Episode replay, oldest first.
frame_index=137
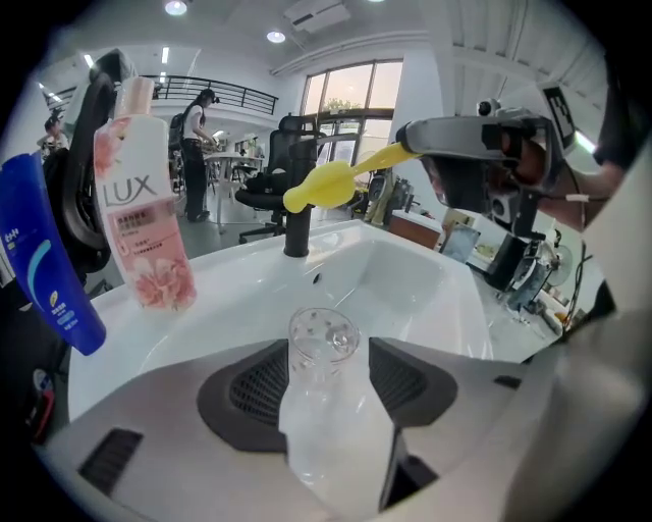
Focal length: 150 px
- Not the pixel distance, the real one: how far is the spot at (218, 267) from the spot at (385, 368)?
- 231 mm
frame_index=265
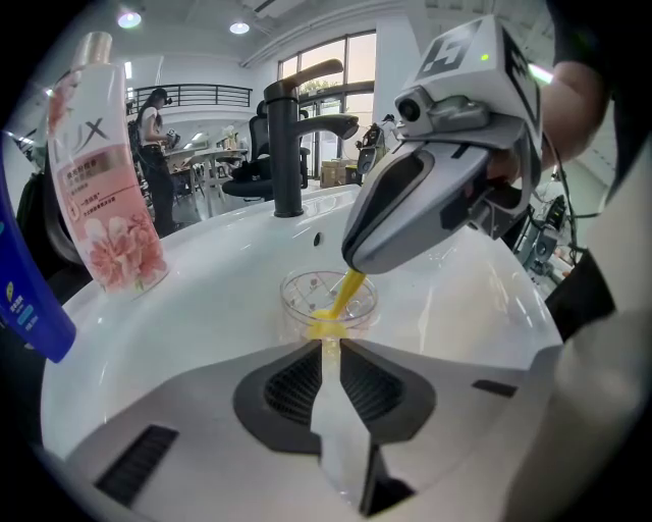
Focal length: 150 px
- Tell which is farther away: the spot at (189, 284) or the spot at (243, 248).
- the spot at (243, 248)
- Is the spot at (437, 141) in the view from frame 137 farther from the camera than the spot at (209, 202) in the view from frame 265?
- no
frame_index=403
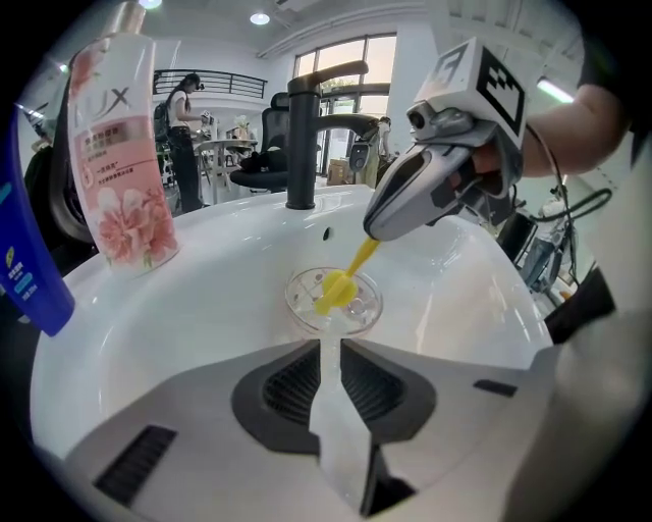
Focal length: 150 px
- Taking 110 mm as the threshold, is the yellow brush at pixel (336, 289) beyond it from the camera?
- yes
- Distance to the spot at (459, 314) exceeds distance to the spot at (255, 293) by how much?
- 83 mm
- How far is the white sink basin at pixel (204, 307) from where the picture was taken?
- 97 mm
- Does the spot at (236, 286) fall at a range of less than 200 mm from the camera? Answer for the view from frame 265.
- yes
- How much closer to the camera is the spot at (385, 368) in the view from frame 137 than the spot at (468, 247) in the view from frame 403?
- 186 mm
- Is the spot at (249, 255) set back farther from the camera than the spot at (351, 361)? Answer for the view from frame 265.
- yes
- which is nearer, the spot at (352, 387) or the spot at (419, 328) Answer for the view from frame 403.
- the spot at (352, 387)
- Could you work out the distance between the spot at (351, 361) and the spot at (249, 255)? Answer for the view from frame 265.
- 129 mm
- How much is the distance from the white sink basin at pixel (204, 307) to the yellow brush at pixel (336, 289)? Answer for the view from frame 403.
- 125 mm
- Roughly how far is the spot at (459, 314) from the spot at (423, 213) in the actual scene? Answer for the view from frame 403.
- 239 mm
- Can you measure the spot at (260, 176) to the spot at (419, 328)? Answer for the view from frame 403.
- 1075 mm
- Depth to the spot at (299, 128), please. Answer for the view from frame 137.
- 1084 mm
